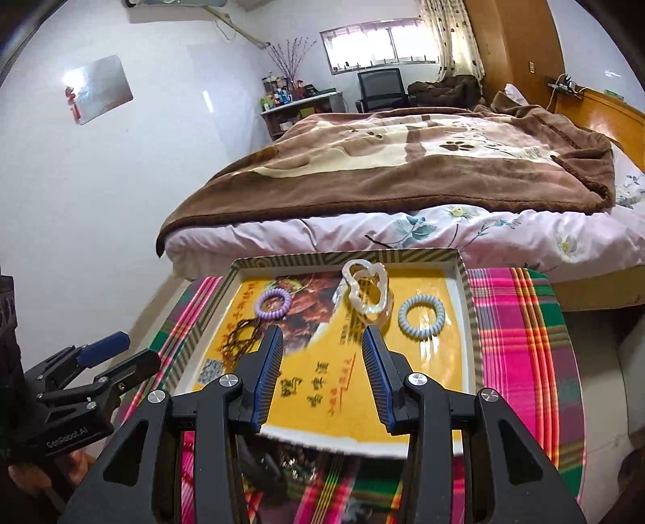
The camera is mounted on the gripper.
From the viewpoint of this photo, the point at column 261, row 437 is 20.0 centimetres away.
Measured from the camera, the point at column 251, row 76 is 184.9 centimetres away.
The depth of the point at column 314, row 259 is 34.3 centimetres.
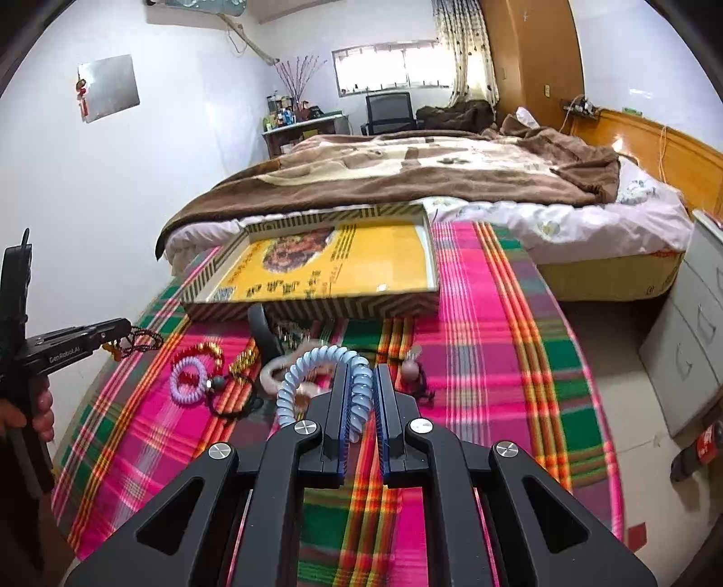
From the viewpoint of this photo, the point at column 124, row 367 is 28.1 centimetres away.
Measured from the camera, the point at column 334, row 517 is 14.4 centimetres away.
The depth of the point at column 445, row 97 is 202.6 centimetres.
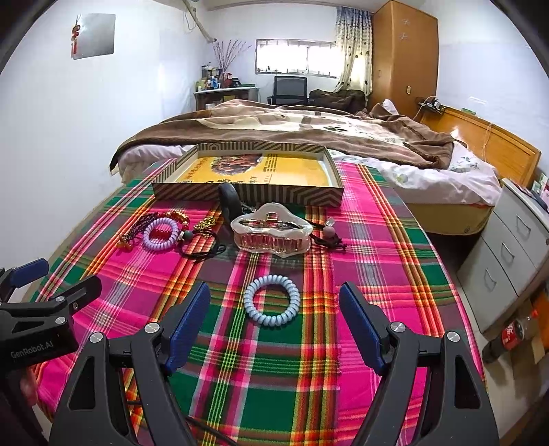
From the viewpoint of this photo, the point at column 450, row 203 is 63.3 centimetres away.
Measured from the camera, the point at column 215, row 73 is 220.5 centimetres away.
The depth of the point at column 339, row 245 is 25.0 centimetres.
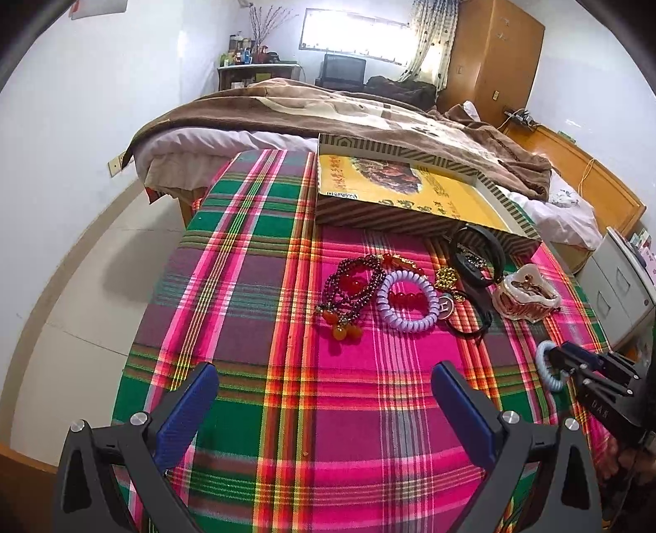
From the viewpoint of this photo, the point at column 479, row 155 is 93.1 centimetres away.
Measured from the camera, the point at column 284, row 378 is 14.5 centimetres away.
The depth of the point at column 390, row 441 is 12.3 centimetres.
